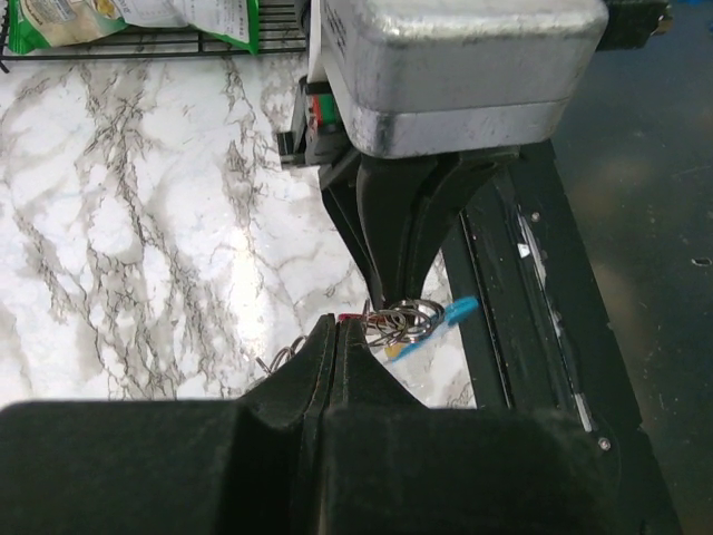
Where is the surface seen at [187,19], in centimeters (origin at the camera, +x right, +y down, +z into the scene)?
(-18.0, -26.5, 45.1)

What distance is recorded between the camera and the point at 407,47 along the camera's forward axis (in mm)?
64

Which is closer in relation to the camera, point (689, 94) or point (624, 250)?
point (624, 250)

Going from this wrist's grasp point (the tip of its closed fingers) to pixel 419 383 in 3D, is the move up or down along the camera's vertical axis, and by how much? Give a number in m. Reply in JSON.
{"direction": "down", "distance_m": 0.088}

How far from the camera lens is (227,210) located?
45.7 cm

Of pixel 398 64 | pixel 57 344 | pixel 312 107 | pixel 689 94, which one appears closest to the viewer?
pixel 398 64

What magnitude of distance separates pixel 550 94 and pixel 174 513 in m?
0.08

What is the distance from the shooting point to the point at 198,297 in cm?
42.6

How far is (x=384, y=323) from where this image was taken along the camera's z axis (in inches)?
7.95

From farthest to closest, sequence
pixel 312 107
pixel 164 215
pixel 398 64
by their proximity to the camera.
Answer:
1. pixel 164 215
2. pixel 312 107
3. pixel 398 64

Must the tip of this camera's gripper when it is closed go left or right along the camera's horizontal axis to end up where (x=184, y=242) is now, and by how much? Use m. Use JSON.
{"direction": "left", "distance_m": 0.171}

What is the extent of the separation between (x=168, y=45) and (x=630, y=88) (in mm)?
577

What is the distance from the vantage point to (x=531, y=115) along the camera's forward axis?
0.08 metres

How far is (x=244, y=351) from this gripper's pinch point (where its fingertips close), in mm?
289

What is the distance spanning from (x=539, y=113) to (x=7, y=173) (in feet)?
1.79

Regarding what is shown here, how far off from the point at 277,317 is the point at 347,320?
29.6cm

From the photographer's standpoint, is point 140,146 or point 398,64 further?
point 140,146

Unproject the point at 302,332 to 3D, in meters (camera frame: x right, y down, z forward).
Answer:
(-0.055, 0.058, 0.424)

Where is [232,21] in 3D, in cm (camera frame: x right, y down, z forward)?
(-13.4, -26.4, 45.4)

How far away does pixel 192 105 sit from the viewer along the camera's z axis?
0.49 meters

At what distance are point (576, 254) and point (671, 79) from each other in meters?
0.31

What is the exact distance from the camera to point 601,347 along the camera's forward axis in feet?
1.46

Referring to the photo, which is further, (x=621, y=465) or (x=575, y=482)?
(x=621, y=465)

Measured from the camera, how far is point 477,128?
0.08 meters

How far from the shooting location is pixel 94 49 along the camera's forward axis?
0.49 meters

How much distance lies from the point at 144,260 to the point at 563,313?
43.1 centimetres

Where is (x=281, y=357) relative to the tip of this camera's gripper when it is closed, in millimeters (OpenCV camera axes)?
(-68, 61, 266)
